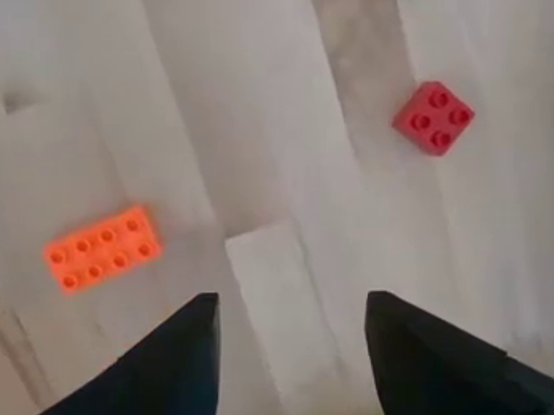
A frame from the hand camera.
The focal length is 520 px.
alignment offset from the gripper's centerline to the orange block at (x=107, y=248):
Left by 3.4 in, down by 2.3 in
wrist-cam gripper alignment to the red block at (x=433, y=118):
Right by 4.1 in, up by 0.5 in
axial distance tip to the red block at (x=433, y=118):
8.2 in
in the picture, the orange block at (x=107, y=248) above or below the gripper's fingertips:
Above
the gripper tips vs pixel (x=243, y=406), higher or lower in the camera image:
Higher
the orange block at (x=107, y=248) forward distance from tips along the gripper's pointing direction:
7.2 in
